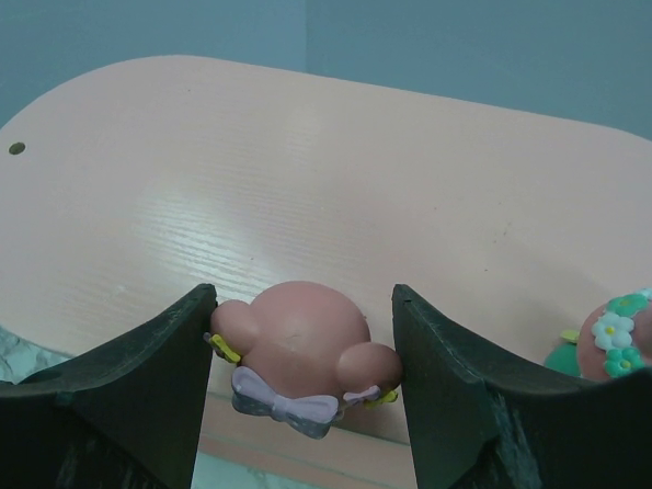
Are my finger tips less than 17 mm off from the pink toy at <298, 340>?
no
